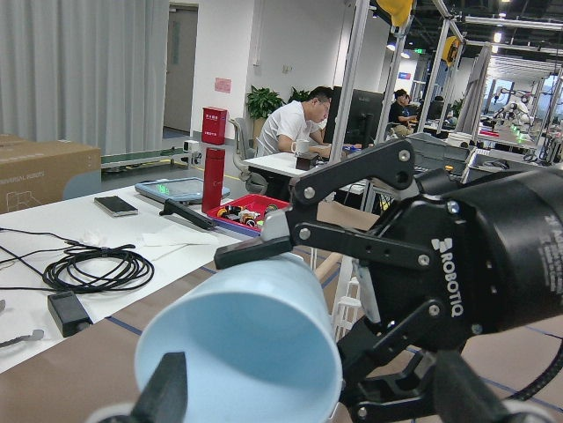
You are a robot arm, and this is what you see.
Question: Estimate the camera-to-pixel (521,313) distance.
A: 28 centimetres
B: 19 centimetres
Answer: B: 19 centimetres

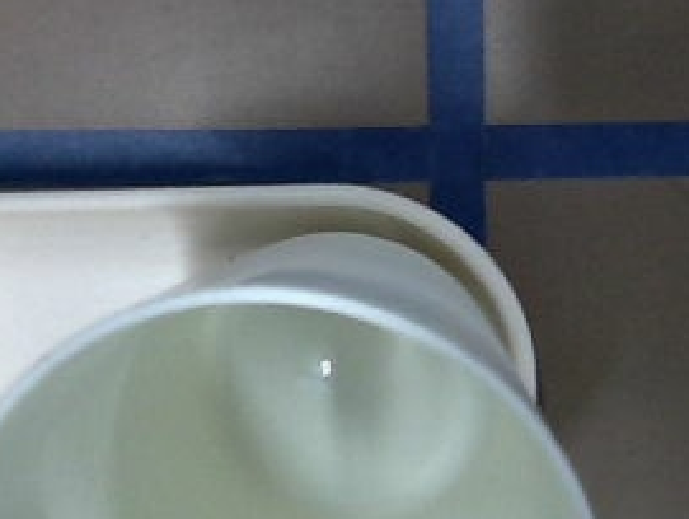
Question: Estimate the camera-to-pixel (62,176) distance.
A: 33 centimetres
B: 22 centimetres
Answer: B: 22 centimetres

